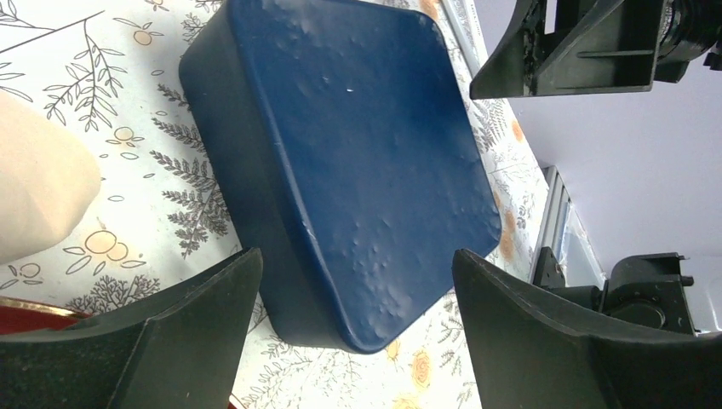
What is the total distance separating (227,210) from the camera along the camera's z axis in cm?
19.9

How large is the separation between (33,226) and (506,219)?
0.447 meters

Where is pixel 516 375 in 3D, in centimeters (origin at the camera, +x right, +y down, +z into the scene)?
(3.8, 4.1, 9.0)

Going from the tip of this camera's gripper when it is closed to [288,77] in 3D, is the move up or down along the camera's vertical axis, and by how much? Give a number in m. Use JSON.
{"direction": "up", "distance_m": 0.080}

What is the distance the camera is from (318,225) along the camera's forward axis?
165mm

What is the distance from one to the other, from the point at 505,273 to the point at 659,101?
1.999ft

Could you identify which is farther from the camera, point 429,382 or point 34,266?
point 429,382

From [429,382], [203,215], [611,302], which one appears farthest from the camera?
[611,302]

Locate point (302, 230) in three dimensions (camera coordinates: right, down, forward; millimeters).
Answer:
(-26, 10, 161)

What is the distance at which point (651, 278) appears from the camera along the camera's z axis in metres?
0.370

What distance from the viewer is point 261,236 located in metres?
0.183

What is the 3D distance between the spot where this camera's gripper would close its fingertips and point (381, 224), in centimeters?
4.6

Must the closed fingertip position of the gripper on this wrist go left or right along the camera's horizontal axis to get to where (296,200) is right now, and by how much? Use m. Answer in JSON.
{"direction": "left", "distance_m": 0.027}

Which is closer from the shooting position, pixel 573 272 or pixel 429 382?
pixel 429 382

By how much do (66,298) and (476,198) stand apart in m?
0.242

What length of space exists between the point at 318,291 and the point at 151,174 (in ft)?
0.324

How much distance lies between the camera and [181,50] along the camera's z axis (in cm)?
20.1

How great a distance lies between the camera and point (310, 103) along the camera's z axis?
17.7 cm

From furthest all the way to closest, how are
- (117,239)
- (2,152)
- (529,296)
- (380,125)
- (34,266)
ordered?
1. (380,125)
2. (117,239)
3. (34,266)
4. (2,152)
5. (529,296)

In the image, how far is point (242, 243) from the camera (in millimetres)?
198

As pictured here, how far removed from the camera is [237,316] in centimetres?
12.1

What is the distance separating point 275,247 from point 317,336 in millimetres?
48

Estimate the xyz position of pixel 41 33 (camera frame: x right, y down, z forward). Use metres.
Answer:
(-0.139, -0.075, 0.157)

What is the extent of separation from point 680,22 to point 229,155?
33.2 cm

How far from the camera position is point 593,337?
0.062 metres

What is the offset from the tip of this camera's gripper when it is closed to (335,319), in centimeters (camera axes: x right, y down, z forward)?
(-1.0, 3.1, 1.4)
